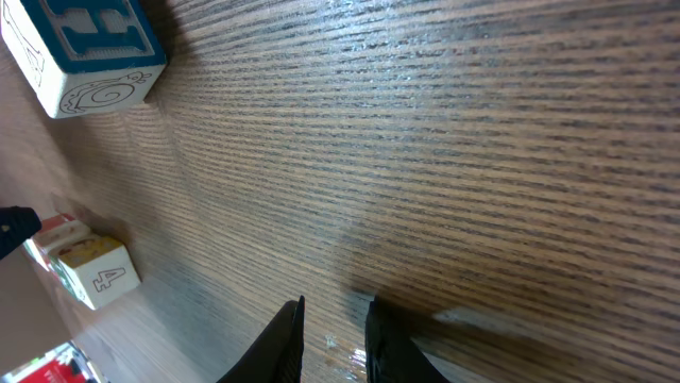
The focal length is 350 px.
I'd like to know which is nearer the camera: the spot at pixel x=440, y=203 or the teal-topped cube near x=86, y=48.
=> The nearer to the camera, of the spot at pixel x=440, y=203 and the teal-topped cube near x=86, y=48, is the spot at pixel x=440, y=203.
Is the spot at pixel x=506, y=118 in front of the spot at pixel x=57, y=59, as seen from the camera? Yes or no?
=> Yes
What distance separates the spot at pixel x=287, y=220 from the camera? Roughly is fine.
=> From the lens, the spot at pixel x=287, y=220 is about 10 cm away.
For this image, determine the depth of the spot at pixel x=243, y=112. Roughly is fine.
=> The depth of the spot at pixel x=243, y=112 is 10 cm.
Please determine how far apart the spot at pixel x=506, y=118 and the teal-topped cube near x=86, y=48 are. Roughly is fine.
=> distance from the spot at pixel x=506, y=118 to the teal-topped cube near x=86, y=48 is roughly 11 cm
